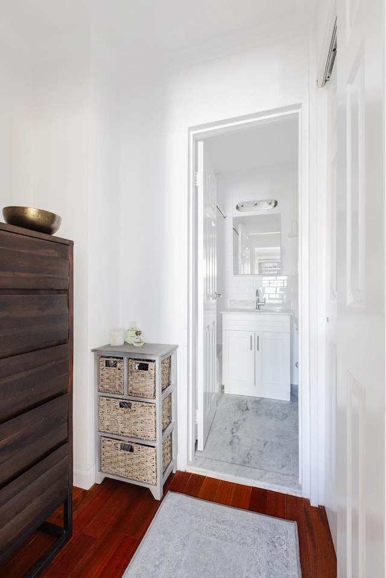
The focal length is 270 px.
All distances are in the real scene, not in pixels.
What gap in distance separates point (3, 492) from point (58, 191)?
1554mm

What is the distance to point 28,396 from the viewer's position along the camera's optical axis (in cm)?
110

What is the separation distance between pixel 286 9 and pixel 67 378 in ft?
7.55

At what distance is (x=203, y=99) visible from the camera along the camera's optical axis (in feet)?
5.80

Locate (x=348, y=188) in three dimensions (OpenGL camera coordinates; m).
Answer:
(0.42, 0.27, -0.74)

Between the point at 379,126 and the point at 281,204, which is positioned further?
the point at 281,204

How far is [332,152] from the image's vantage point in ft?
4.47

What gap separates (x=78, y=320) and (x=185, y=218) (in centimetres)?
94

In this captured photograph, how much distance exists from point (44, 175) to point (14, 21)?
2.84 ft

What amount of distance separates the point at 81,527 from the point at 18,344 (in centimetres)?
102

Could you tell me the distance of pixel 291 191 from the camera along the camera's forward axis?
3.30m

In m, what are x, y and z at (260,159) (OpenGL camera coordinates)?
(0.79, 1.50, -3.17)

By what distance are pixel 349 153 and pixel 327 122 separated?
0.96m

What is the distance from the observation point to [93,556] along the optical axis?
121 centimetres

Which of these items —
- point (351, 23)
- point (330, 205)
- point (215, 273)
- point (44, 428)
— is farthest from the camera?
point (215, 273)

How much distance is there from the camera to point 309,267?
156 centimetres

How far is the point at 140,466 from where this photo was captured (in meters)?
1.57

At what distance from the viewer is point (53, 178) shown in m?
1.75

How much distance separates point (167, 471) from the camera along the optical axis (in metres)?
1.67

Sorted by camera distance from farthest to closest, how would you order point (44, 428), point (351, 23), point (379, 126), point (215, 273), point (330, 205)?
point (215, 273), point (330, 205), point (44, 428), point (351, 23), point (379, 126)

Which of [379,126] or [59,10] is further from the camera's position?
[59,10]

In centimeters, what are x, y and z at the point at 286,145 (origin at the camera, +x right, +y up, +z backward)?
(99, 151, -288)
